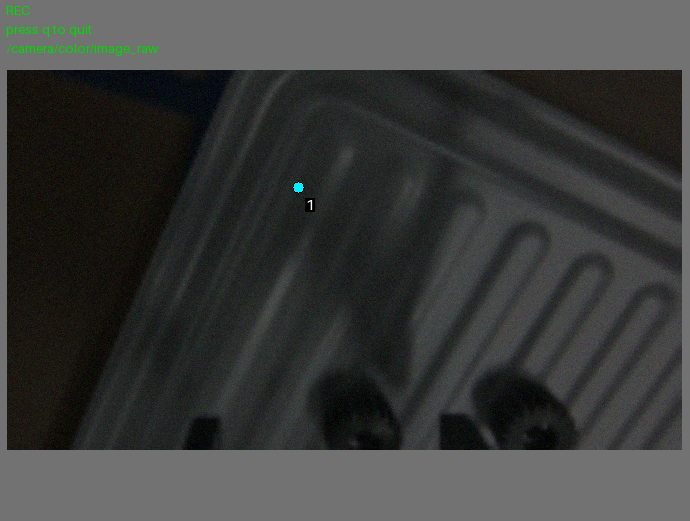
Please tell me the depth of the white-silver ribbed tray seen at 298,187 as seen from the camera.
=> That's 15.3cm.
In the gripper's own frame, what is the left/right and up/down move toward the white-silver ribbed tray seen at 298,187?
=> Go 0.9cm to the left and 7.1cm up.
